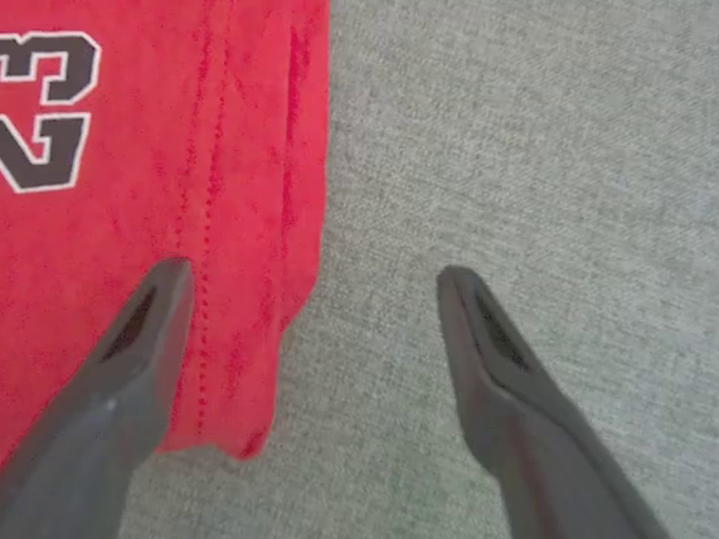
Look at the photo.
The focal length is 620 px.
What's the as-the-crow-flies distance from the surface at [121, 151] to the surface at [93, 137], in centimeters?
0.6 cm
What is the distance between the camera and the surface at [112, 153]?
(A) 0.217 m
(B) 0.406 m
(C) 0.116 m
C
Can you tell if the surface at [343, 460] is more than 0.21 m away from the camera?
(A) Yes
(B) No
B
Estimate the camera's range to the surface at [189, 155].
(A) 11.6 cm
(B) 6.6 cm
A
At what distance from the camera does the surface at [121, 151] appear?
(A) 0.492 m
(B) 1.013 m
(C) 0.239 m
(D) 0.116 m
D
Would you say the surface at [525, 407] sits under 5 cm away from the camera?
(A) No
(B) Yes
A
